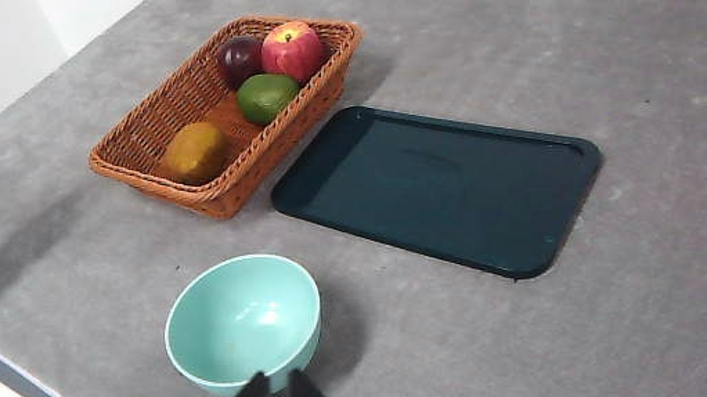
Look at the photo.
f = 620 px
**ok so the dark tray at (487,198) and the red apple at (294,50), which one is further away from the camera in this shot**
the red apple

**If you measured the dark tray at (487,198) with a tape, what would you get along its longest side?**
10.5 inches

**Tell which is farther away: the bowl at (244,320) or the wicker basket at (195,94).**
the wicker basket

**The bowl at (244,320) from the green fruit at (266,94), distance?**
10.5 inches

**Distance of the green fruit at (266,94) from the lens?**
25.6 inches

